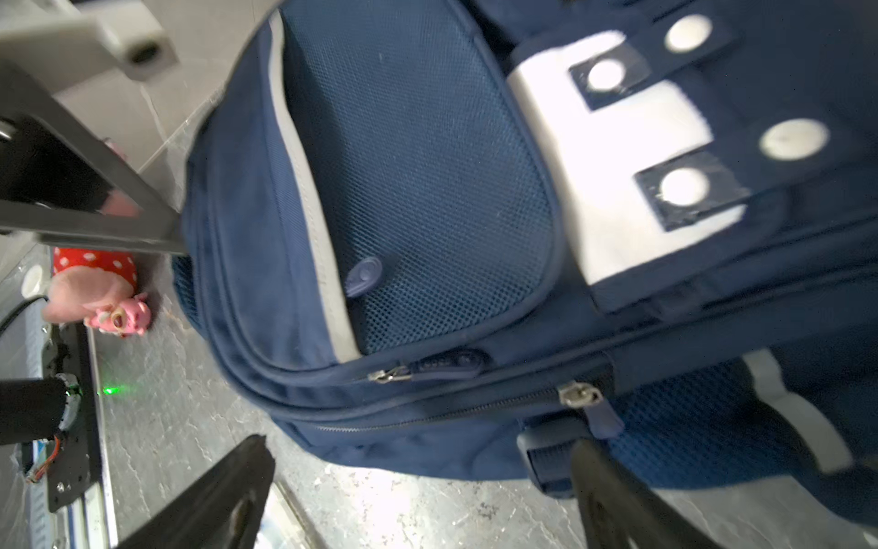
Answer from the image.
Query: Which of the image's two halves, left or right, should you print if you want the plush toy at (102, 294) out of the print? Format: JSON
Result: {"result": "right"}
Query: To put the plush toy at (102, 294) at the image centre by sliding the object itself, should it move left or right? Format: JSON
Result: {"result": "right"}
